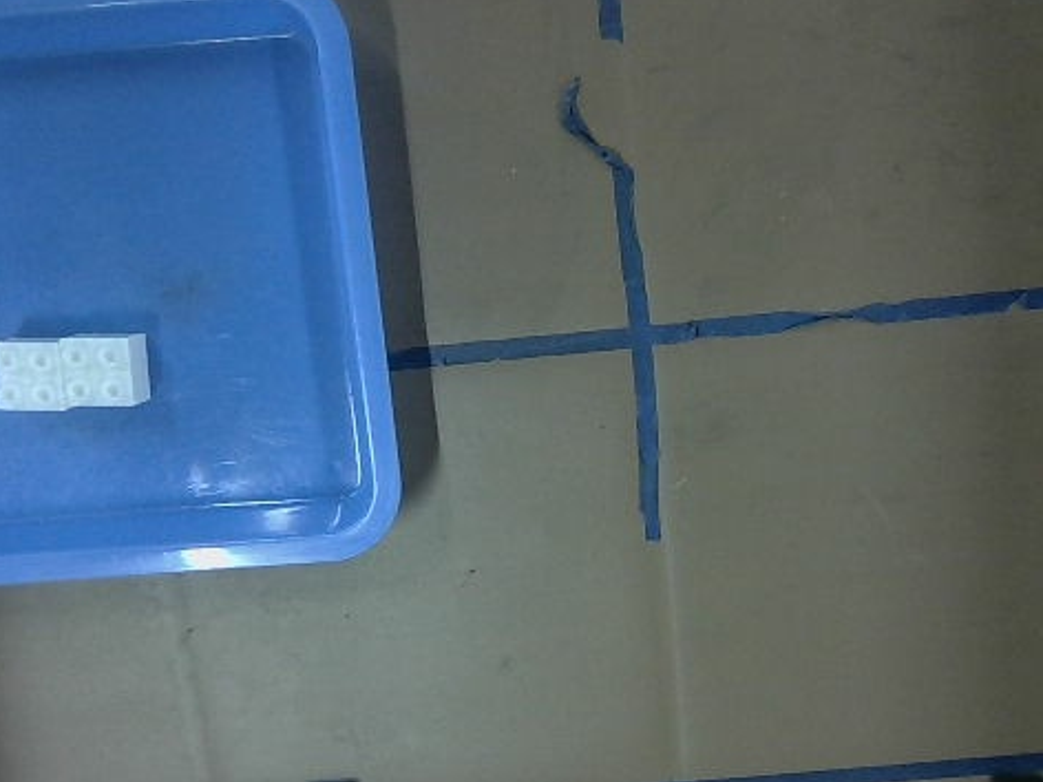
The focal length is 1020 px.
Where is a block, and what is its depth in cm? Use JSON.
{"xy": [25, 363], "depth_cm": 46.8}
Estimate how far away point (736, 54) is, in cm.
45.9
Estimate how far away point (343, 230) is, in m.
0.446
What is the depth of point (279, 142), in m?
0.467
